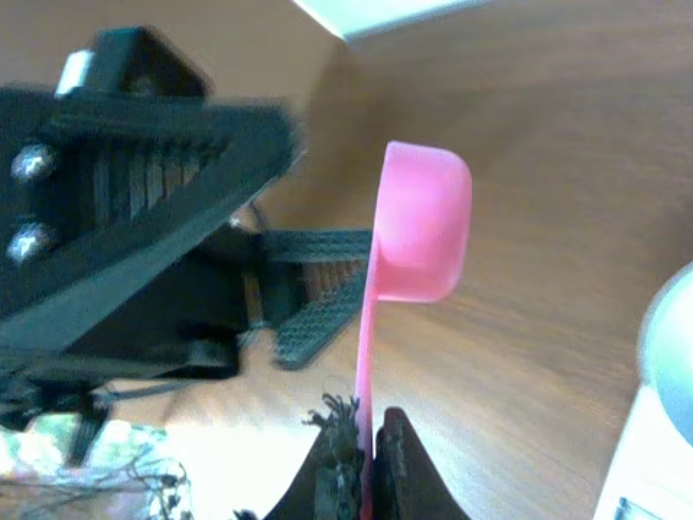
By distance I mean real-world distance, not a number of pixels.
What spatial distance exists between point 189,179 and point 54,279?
36 millimetres

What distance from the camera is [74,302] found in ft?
0.349

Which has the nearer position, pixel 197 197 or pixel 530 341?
pixel 197 197

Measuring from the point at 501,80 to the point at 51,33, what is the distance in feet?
2.116

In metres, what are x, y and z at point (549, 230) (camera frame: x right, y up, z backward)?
(0.185, 0.027, -0.415)

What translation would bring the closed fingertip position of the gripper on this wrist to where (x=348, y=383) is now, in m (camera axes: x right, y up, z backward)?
(-0.002, -0.108, -0.449)

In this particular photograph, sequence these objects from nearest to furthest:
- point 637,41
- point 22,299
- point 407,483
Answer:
point 407,483 → point 22,299 → point 637,41

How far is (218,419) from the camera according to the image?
737 millimetres

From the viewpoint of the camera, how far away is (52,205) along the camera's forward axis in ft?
0.388

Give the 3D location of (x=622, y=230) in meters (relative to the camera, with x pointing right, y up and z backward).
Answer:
(0.223, 0.024, -0.363)

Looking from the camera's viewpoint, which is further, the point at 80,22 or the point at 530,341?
the point at 80,22

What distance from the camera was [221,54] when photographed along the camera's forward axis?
82.5 cm

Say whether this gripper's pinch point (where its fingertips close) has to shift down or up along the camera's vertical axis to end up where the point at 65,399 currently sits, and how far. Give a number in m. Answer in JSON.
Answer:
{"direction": "down", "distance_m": 0.019}

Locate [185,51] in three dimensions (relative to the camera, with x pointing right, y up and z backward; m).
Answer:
(-0.267, 0.349, -0.796)

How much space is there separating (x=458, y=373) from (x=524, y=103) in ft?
0.968

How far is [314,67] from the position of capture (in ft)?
3.009

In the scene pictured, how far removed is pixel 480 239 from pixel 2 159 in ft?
1.370

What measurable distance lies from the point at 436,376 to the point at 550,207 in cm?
19.3

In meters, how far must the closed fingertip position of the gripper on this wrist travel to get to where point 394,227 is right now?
0.047

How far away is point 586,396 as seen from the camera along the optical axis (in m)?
0.339

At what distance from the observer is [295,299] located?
21.3cm

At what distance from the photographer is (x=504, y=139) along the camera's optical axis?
0.497 metres

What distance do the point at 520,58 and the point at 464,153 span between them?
0.126 meters

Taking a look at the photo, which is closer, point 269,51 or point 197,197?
point 197,197

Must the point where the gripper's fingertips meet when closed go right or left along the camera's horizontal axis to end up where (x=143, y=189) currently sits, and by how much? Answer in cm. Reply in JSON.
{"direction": "left", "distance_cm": 5.7}

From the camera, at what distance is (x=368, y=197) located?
64.9cm

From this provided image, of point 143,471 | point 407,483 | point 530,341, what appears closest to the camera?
point 407,483
